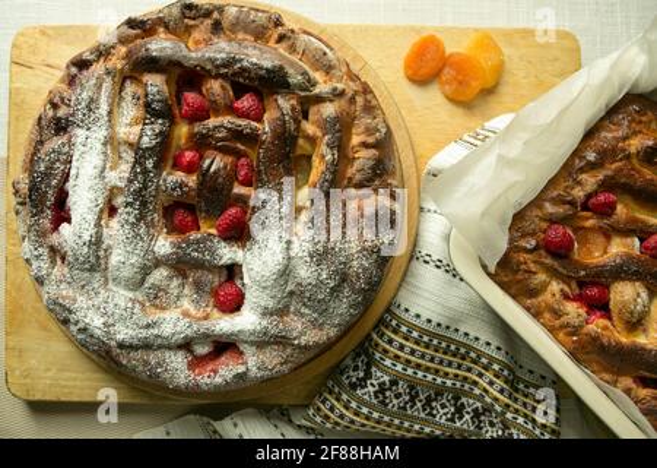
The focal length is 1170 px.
At what distance from the camera does the dried apricot at (486,56) appear?
=> It's 83.9 centimetres away.
At what distance from the camera does the wooden cutting board at (383,56) appear?
=> It's 84.5 centimetres away.
At what distance from the camera does the rectangular baking tray at (540,340) appear?
=> It's 75.7 centimetres away.
